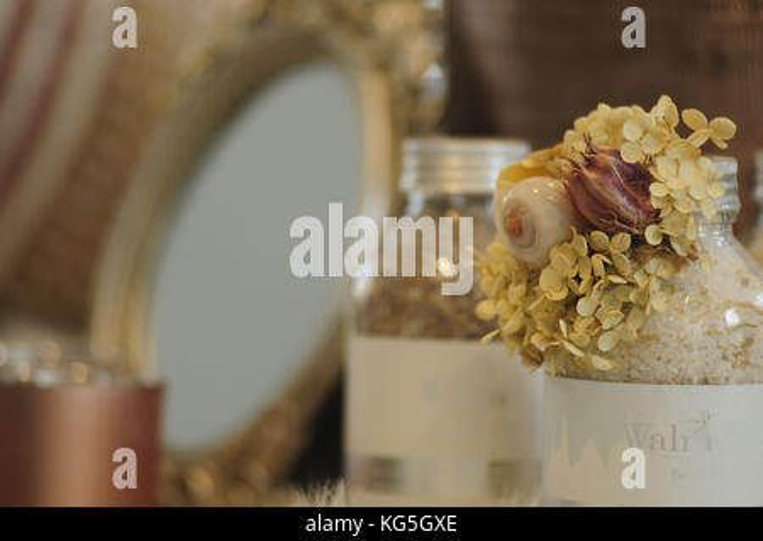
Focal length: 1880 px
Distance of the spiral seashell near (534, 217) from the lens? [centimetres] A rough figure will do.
The spiral seashell near (534, 217) sits about 58 centimeters away.
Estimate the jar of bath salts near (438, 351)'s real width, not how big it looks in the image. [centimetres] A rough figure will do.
7 centimeters or so.
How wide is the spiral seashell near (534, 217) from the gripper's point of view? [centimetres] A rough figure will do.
Somewhere near 3 centimeters.
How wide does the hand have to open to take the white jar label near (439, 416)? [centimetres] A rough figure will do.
The white jar label near (439, 416): about 7 centimeters.
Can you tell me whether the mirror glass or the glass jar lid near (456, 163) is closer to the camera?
The glass jar lid, I think.
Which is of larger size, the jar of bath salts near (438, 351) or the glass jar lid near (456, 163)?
It'd be the jar of bath salts.
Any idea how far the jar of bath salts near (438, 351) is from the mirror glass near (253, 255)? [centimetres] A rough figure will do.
About 23 centimeters, straight-line.
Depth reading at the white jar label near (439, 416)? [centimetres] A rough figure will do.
Approximately 68 centimeters.
